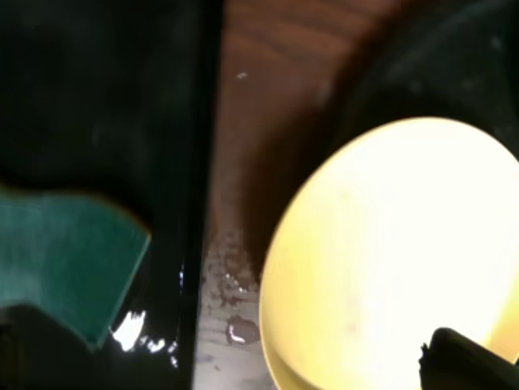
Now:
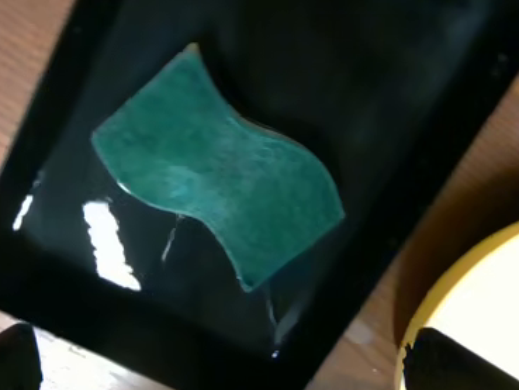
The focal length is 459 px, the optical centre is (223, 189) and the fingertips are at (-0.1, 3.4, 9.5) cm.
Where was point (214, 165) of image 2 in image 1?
[0, 250]
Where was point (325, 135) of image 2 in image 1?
[107, 171]
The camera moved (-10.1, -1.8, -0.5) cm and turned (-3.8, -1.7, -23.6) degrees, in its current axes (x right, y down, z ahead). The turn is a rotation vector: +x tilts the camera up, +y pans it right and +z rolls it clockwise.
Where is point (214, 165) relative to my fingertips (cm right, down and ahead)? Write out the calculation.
In image 1: (0, 250)
Lens distortion: small
Corrected for the turn = (0, 250) rotated by (3.8, 1.7, 23.6) degrees = (17, 129)
Parallax in x = 17 - 214 = -197 px
Pixels from centre = 17 - 223 = -206 px
Depth = (focal length · move right - pixels from centre · move ahead) / parallax = (459 · (-10.1) - (-206) · (-0.5)) / (-197) = (-4635.9 - 103) / (-197) = -4738.9 / (-197) = 24.1 cm
Right of the camera = (x - centre x) · depth / focal length = (214 - 223) · 24.1 / 459 = -0.5 cm
Down from the camera = (y - centre y) · depth / focal length = (165 - 189) · 24.1 / 459 = -1.3 cm
From the fingertips = (right, down, depth) - fingertips = (-0.5, -1.3, 24.1) - (-0.1, 3.4, 9.5) = (-0.4, -4.7, 14.6) cm
Between the fingers? no
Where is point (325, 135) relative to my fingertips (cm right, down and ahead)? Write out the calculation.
In image 1: (107, 171)
Lens distortion: small
Corrected for the turn = (107, 171) rotated by (3.8, 1.7, 23.6) degrees = (143, 99)
Parallax in x = 143 - 325 = -182 px
Pixels from centre = 143 - 223 = -80 px
Depth = (focal length · move right - pixels from centre · move ahead) / parallax = (459 · (-10.1) - (-80) · (-0.5)) / (-182) = (-4635.9 - 40) / (-182) = -4675.9 / (-182) = 25.7 cm
Right of the camera = (x - centre x) · depth / focal length = (325 - 223) · 25.7 / 459 = 5.7 cm
Down from the camera = (y - centre y) · depth / focal length = (135 - 189) · 25.7 / 459 = -3.0 cm
From the fingertips = (right, down, depth) - fingertips = (5.7, -3.0, 25.7) - (-0.1, 3.4, 9.5) = (5.8, -6.4, 16.2) cm
Between the fingers? no
